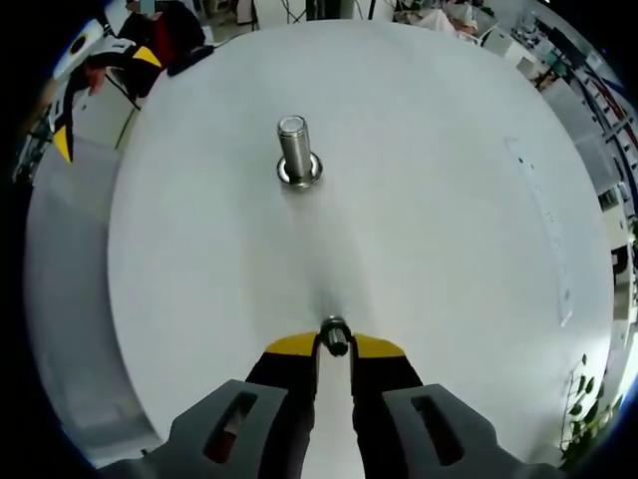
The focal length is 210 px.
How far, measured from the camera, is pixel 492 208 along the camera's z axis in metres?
0.17

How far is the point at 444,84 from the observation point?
0.22m

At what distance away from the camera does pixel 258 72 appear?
0.22m

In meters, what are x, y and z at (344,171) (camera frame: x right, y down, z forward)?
(0.016, -0.064, 0.179)

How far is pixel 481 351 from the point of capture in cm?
14.2

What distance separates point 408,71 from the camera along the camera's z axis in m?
0.23

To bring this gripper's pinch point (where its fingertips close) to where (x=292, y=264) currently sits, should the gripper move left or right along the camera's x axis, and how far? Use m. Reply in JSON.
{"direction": "left", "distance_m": 0.030}

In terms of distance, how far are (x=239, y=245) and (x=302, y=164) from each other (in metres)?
0.08

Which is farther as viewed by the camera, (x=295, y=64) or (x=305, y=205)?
(x=295, y=64)

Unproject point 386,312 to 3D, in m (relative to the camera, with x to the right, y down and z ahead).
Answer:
(0.046, 0.053, 0.152)

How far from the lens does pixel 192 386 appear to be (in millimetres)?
133

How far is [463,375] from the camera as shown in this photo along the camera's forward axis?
138mm

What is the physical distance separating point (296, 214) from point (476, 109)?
31.4cm

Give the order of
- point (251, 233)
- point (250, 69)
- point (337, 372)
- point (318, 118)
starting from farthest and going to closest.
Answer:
point (250, 69) → point (318, 118) → point (251, 233) → point (337, 372)

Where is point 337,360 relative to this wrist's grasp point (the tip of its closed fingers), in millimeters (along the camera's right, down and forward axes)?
(4, 27, 19)

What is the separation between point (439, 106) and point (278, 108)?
8.04 inches

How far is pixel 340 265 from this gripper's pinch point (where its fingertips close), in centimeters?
5.8

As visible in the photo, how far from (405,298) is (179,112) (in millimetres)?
360

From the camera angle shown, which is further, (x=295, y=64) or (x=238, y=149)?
(x=295, y=64)

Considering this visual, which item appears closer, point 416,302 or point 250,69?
point 416,302

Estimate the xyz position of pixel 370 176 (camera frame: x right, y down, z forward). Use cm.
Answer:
(3.9, -6.0, 17.8)

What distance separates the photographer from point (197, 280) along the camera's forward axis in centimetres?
15.6

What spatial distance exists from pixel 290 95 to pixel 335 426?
341 mm

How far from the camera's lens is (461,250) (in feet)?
0.54

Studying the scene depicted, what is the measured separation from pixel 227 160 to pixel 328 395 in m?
0.23

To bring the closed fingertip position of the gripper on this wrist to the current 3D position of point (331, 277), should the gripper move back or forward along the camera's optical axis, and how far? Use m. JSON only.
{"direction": "forward", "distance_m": 0.033}

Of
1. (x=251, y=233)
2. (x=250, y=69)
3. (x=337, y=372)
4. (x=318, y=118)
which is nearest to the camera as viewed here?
(x=337, y=372)
